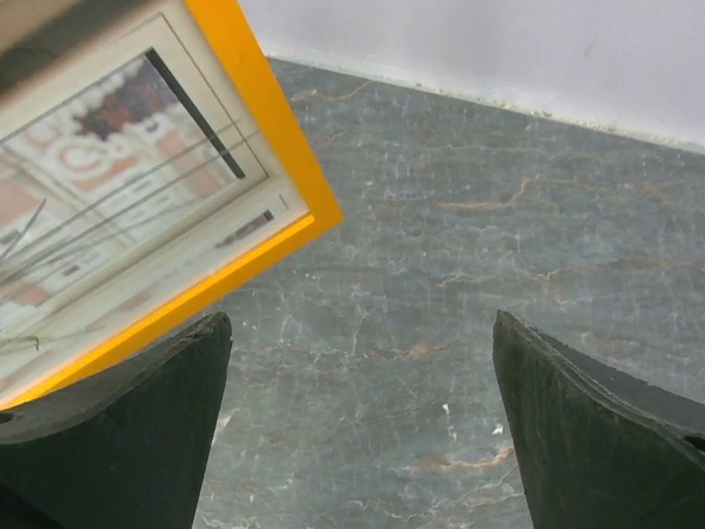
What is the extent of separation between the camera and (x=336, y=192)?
0.570 m

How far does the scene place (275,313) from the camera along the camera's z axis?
1.642ft

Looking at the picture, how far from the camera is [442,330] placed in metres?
0.488

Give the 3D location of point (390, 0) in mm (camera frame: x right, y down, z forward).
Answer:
(43, -303, 586)

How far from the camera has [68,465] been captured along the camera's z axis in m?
0.070

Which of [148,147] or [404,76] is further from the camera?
[404,76]

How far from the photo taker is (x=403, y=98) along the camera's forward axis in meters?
0.641

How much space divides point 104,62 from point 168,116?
36mm

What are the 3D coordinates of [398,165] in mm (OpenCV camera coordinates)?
(53, -114, 587)

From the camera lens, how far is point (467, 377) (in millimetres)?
464

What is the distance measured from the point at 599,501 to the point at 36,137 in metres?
0.245

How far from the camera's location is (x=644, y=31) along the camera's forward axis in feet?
1.710

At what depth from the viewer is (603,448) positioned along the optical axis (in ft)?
0.264

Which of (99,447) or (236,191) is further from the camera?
(236,191)

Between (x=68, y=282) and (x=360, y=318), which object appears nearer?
(x=68, y=282)

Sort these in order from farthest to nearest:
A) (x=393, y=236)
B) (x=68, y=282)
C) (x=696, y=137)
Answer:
(x=696, y=137) → (x=393, y=236) → (x=68, y=282)

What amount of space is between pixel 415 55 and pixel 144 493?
630mm

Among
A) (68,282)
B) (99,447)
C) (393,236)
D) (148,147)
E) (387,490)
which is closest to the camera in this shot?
(99,447)

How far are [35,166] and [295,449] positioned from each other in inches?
11.93

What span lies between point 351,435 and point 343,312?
11.5 cm

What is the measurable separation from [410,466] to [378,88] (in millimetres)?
450

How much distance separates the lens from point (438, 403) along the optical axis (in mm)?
454

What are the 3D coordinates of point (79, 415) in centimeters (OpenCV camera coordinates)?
(-4.1, 2.3, 7.8)
